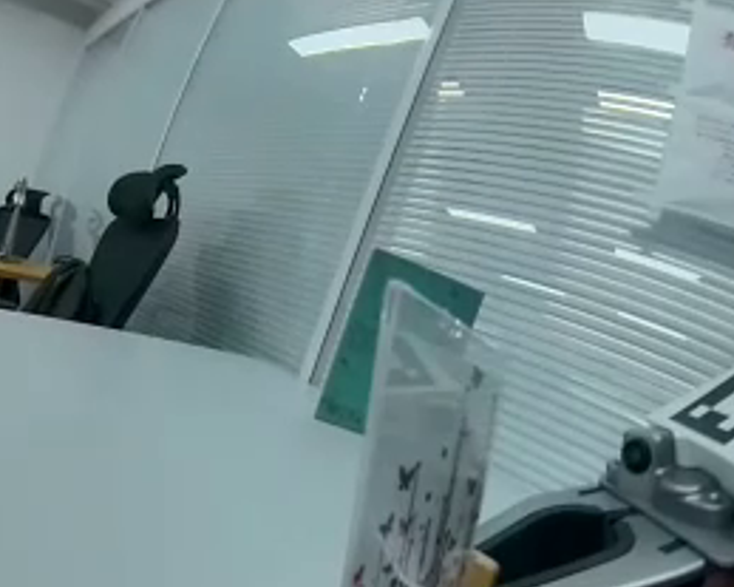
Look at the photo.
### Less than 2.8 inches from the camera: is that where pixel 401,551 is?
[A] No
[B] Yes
A

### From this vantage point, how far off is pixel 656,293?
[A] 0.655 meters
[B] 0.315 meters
A

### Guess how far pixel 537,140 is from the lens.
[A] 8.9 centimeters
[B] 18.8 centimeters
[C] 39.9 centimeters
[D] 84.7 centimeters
D

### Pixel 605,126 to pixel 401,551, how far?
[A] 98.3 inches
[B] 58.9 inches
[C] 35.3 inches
C

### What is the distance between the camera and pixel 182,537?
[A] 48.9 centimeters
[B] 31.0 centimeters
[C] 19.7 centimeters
C

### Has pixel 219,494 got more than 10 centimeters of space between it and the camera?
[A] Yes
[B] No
A

